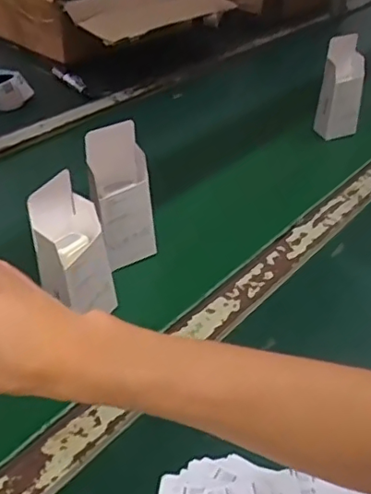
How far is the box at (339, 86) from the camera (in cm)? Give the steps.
Opposite edges: (350, 33), (333, 139)
True span ~ 17.7 cm
Span in the image = sqrt((350 - 333)**2 + (139 - 33)**2) = 107 px
Focal length ~ 570 px
Depth = focal length * true span / span in the image = 570 * 17.7 / 107 = 94.3 cm
